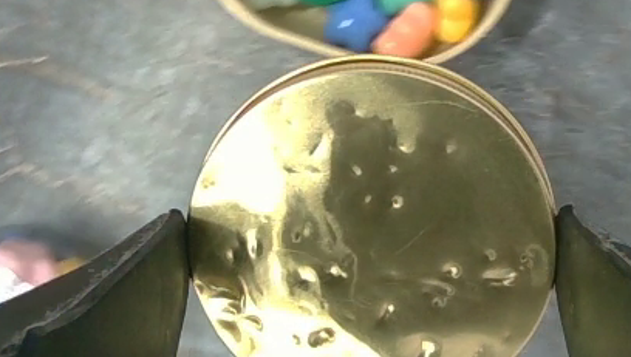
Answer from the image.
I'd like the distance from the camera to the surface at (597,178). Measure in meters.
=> Approx. 0.243 m
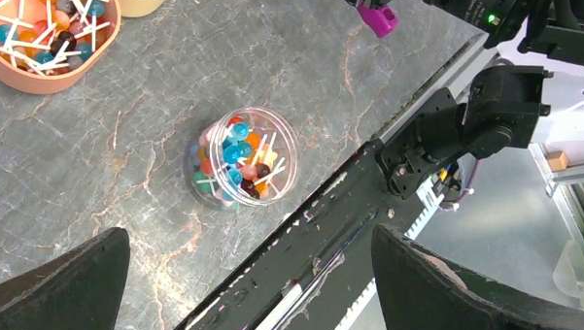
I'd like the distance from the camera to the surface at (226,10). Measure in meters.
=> Approx. 0.425 m
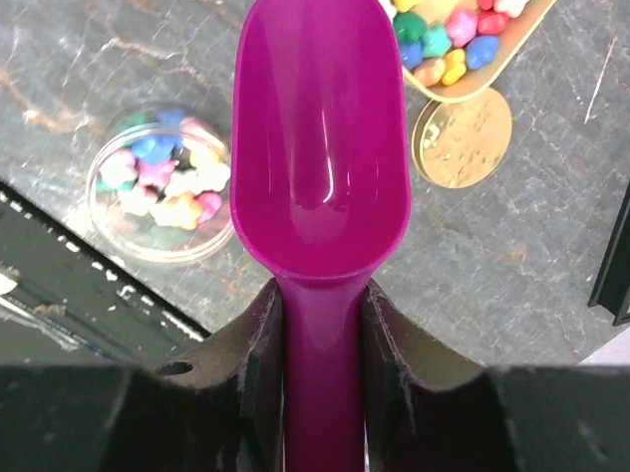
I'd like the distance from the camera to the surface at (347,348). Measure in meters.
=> Approx. 0.119 m
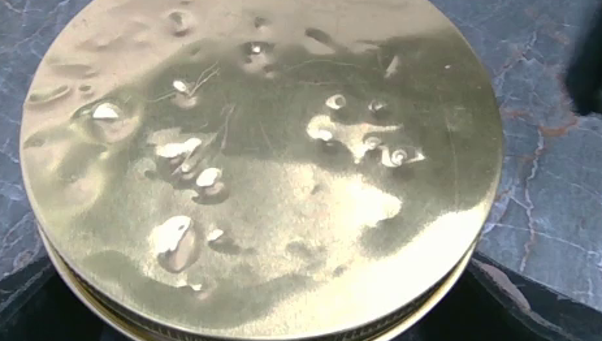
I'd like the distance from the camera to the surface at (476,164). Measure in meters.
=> Approx. 0.090 m
